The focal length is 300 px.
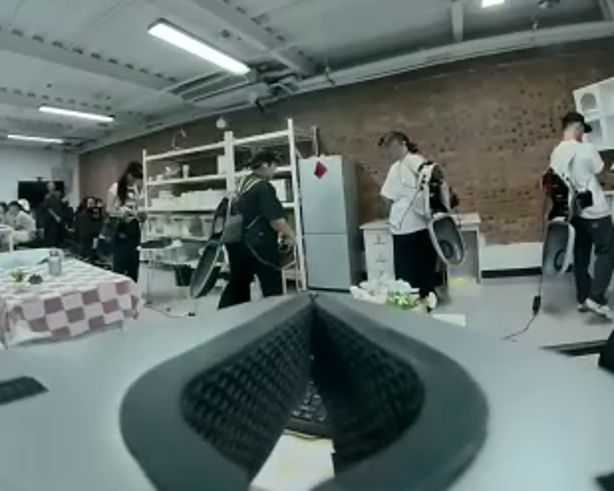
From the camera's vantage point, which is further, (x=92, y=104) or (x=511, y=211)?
(x=92, y=104)

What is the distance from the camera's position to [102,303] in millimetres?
1356

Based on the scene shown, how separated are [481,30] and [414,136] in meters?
1.56

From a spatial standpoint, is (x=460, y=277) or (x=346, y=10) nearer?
(x=346, y=10)

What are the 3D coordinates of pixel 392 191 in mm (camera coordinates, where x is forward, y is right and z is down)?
(2516, 742, -442)

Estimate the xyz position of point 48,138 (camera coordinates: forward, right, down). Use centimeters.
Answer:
(462.6, -515.7, -173.3)

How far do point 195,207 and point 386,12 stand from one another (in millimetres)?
3569

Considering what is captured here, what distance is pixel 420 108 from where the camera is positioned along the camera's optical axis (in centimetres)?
312.9

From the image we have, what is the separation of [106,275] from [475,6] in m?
3.85

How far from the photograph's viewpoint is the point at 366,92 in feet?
11.03

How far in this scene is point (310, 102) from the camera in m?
3.74

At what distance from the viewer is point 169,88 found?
141.55 inches

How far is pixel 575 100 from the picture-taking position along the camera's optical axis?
2.14m

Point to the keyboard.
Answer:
(307, 406)

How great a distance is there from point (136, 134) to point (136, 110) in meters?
0.60

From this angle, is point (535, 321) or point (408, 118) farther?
point (408, 118)

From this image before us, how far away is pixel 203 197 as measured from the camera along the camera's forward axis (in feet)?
13.58

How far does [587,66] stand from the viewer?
2137mm
